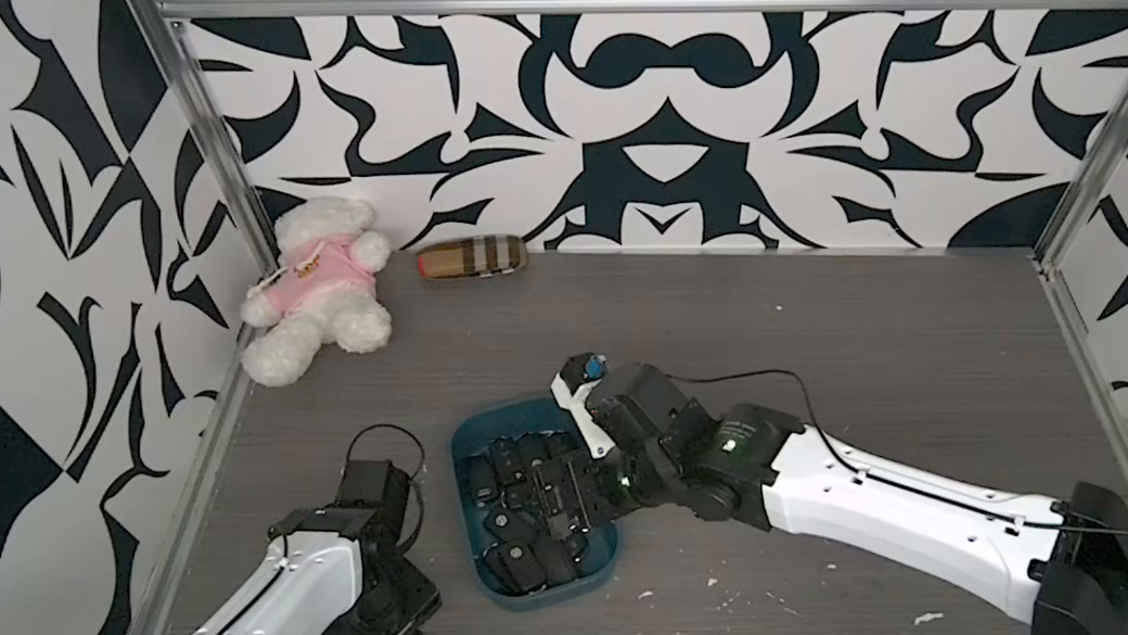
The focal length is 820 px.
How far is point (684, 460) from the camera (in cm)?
61.9
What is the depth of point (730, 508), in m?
0.579
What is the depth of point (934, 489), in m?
0.519
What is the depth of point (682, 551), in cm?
93.2
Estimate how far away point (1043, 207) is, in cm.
120.6
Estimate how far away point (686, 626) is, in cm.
87.8
